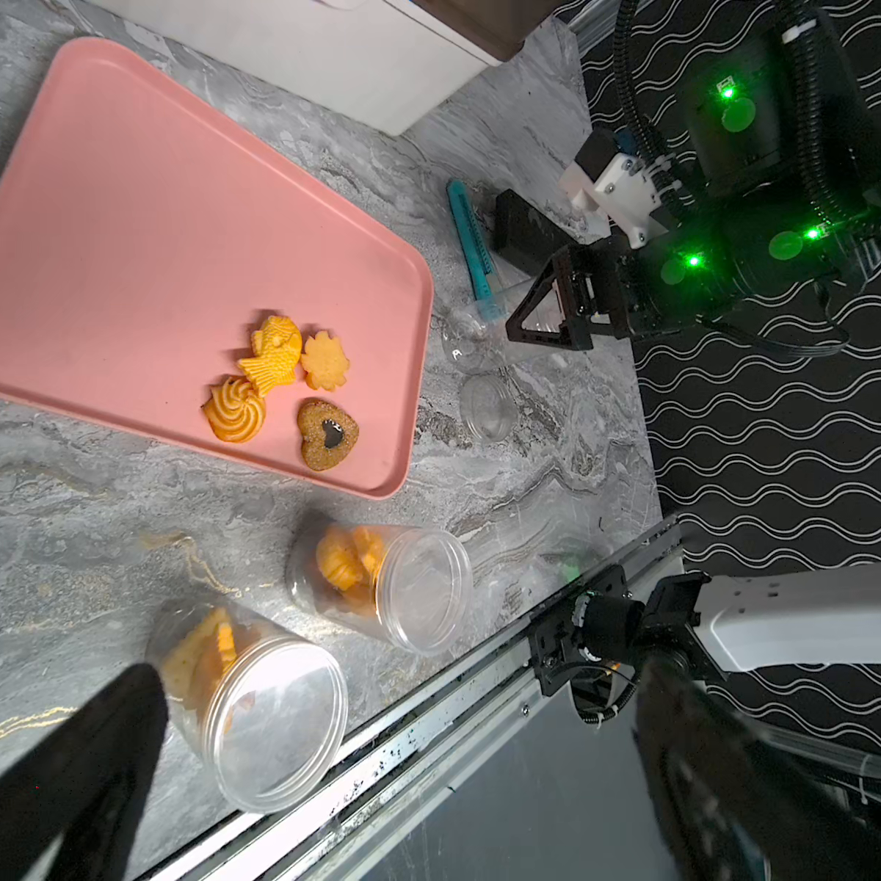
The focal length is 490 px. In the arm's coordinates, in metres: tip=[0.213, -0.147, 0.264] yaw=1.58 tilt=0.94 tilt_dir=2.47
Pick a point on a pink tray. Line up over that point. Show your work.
Pink tray: at (153, 233)
Going straight down, the gripper lands at: (119, 586)
Gap right in the picture ≈ -0.003 m
Gap up in the picture ≈ 0.201 m
Picture right, in the arm's axes = (cos(yaw), sin(yaw)) = (cos(1.58), sin(1.58)) = (-0.009, 1.000)
Picture up, in the arm's axes = (-sin(yaw), cos(yaw)) = (-1.000, -0.009)
Move = gap right × picture right + gap up × picture up = -0.003 × (-0.009, 1.000) + 0.201 × (-1.000, -0.009) = (-0.201, -0.005) m
Goal = tip + move = (0.213, -0.147) + (-0.201, -0.005) = (0.012, -0.152) m
Length of the move = √((-0.201)² + (-0.005)²) = 0.201 m
Lined up before the move (within 0.02 m)? 0.201 ≥ 0.02, so no
